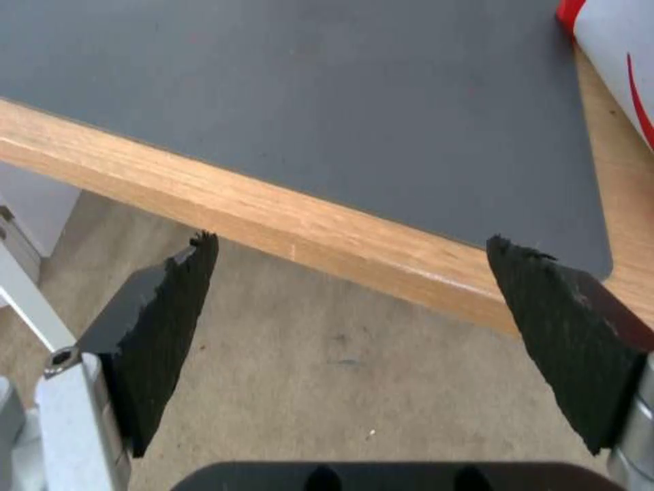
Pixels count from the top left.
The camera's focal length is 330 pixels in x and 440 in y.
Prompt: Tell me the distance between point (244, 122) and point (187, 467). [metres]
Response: Straight line: 0.830 metres.

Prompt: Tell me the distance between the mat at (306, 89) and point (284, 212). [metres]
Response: Straight line: 0.119 metres.

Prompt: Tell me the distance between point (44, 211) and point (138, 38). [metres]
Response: Straight line: 1.041 metres.

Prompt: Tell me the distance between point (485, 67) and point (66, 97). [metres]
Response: Straight line: 0.413 metres.

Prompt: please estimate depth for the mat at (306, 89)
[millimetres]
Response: It's roughly 317 millimetres from the lens.

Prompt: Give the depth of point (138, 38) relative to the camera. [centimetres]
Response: Around 37.4 centimetres.

